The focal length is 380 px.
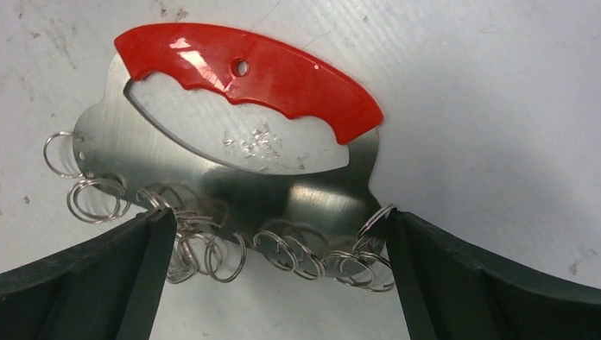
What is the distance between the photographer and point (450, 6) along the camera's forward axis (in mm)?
132

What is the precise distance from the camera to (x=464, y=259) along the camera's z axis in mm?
93

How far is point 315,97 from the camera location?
14.7cm

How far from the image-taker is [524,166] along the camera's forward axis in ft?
0.451

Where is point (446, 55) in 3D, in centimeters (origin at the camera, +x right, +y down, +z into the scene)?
(5.2, -4.1, 13.6)

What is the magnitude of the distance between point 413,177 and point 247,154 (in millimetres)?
68

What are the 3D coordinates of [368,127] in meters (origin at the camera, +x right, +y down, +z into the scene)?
(0.026, -0.016, 0.146)

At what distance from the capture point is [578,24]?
4.92 inches

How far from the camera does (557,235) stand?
0.458 ft

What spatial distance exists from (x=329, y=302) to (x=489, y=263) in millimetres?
90

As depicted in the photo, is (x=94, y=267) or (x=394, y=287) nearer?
(x=94, y=267)

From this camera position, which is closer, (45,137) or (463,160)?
(463,160)

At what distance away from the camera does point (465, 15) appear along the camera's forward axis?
0.132m

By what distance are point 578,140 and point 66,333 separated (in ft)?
0.530

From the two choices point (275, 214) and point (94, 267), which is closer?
point (94, 267)

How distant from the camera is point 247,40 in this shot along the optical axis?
0.148 m
